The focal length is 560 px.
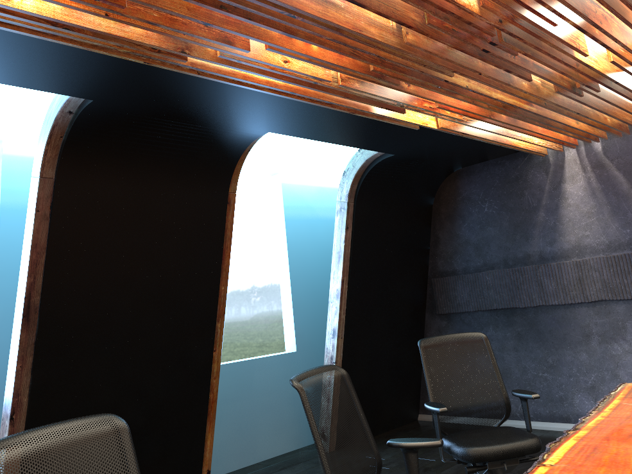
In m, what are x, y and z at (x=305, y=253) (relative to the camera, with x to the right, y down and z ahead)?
(-0.14, 0.21, 7.43)

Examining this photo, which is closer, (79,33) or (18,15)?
(18,15)

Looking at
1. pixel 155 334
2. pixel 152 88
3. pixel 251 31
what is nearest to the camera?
pixel 251 31

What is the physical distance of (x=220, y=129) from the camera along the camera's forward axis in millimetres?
4586

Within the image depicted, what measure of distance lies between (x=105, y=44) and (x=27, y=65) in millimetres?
696

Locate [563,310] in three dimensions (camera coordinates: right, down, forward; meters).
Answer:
(2.70, 0.79, 6.32)

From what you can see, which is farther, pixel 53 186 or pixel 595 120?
pixel 595 120

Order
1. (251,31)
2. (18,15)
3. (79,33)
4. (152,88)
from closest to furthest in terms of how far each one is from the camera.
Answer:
(18,15)
(79,33)
(251,31)
(152,88)

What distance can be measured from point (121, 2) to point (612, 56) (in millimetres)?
3134

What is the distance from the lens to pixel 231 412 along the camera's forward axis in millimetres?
6331

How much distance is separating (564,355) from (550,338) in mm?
217

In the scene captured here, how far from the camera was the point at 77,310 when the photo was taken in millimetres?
4392

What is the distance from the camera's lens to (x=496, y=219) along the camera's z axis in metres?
6.86

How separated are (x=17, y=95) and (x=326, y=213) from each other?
4.20 metres

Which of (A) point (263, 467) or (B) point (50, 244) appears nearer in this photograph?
(B) point (50, 244)

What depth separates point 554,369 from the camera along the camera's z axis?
253 inches

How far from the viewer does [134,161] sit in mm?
4485

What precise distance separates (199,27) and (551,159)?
489cm

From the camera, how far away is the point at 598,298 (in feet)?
19.8

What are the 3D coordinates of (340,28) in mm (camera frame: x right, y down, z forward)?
(127, -1078, 2803)

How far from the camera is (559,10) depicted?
2890 mm

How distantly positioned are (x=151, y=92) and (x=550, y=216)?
4.68 m

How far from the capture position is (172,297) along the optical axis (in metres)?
4.94
